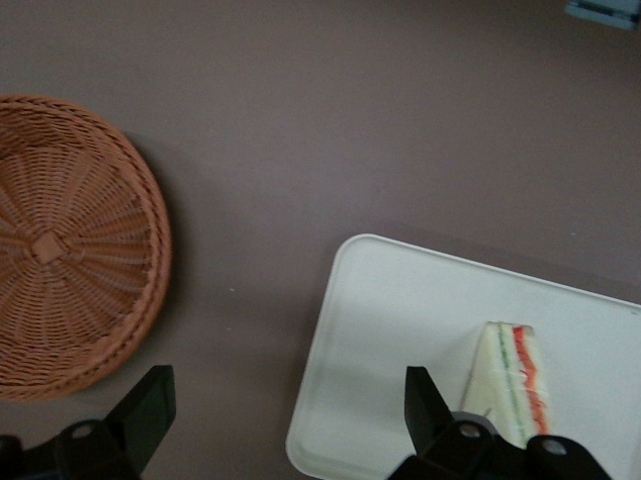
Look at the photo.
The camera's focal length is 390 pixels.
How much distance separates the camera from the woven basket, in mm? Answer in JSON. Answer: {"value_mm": 409}
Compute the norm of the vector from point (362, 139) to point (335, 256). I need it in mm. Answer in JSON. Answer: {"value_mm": 126}
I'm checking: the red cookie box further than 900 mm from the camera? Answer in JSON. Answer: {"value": null}
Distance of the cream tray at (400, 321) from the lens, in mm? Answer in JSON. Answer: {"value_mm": 415}
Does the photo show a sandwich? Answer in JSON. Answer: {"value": true}
